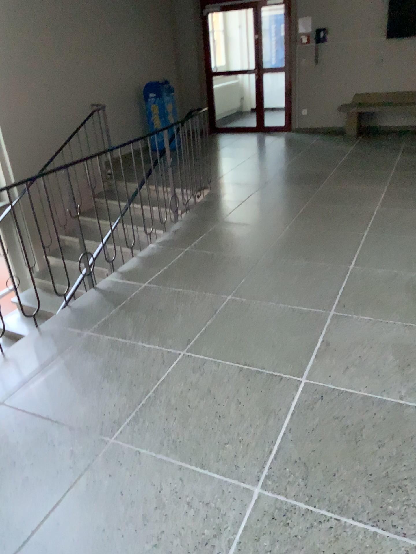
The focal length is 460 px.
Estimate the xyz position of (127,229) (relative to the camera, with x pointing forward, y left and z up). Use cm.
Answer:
(451, 78, 41)

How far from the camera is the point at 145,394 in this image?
7.50 feet

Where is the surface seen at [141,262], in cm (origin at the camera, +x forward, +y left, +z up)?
(374, 54, 7)

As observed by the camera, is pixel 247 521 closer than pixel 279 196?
Yes

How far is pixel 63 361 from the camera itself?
8.48 ft

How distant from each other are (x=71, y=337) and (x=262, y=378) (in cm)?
121

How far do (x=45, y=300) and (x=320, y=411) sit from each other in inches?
74.6

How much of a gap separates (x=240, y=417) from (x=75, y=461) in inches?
28.8

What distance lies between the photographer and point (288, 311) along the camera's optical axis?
9.39 feet

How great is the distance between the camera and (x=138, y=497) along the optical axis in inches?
68.7

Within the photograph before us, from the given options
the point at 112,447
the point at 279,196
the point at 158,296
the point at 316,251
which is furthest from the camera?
the point at 279,196

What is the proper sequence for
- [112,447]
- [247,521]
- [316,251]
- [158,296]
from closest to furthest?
[247,521] → [112,447] → [158,296] → [316,251]

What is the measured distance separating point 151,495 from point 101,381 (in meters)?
0.79

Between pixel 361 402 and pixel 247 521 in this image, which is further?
pixel 361 402

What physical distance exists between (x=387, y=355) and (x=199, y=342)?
1.02 m

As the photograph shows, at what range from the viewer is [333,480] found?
5.71 feet

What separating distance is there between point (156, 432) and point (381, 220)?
295cm

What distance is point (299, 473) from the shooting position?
5.83ft

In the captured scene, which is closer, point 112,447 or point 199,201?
point 112,447

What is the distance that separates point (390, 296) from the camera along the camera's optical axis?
2914mm

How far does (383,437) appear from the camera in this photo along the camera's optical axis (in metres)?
1.90

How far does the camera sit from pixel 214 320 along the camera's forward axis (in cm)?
284

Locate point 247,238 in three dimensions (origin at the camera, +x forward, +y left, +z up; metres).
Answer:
(3.99, -0.35, 0.29)
